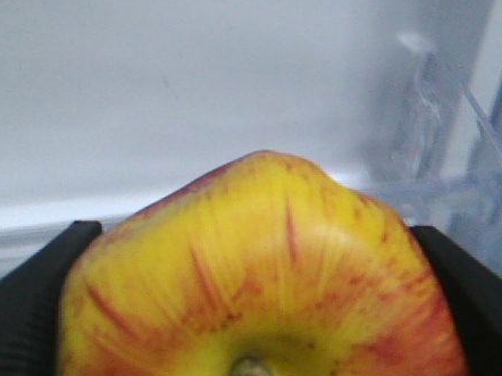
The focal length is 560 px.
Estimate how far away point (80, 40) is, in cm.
25.2
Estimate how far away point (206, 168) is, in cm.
30.1
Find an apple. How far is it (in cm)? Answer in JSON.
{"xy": [267, 290], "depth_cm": 8.1}
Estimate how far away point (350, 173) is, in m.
0.310
